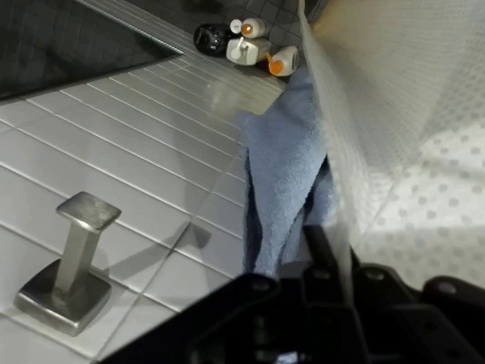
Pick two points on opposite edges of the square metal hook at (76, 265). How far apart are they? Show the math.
Actual span ≈ 9.7 cm
Edge pixels: (50, 325), (106, 202)
Span in pixels = √((106 - 50)² + (325 - 202)²) = 135 px
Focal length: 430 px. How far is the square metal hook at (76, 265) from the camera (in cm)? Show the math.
Depth = focal length × actual span / span in pixels = 430 × 9.7 / 135 = 30.9 cm
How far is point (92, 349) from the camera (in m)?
0.297
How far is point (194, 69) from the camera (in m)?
1.087
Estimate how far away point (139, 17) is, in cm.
132.8
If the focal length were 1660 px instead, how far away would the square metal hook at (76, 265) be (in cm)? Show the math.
Depth = focal length × actual span / span in pixels = 1660 × 9.7 / 135 = 119.3 cm
